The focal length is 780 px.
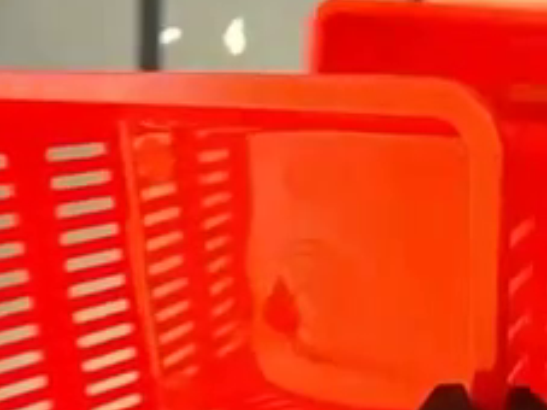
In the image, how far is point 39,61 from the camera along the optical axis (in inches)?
71.44

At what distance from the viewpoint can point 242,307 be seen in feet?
0.702

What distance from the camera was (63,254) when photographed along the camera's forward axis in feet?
0.669

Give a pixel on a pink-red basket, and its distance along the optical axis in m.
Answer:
[165, 312], 0.214 m

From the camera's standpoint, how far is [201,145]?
203mm

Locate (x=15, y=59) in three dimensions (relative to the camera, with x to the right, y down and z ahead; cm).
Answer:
(-54.3, -30.8, 186.8)

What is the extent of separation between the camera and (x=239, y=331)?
8.50 inches

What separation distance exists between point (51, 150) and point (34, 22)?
1703mm

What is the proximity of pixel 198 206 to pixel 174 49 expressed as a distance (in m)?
1.390

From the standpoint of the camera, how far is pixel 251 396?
21.5 cm

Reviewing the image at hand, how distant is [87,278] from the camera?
20.7cm

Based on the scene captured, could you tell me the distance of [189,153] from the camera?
0.670 feet

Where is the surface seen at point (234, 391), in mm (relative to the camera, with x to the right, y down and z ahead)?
(-10, 52, 216)
